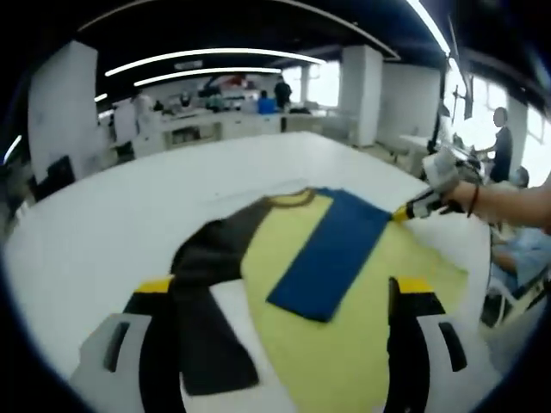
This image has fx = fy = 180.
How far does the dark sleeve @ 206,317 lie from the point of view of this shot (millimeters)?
180 mm
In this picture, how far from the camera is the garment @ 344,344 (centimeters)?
15.7 cm
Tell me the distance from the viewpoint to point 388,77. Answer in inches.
136.7 in
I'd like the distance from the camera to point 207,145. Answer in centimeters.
83.8 cm
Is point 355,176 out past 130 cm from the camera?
no
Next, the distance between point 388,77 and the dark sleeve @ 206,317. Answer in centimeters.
566.3 cm
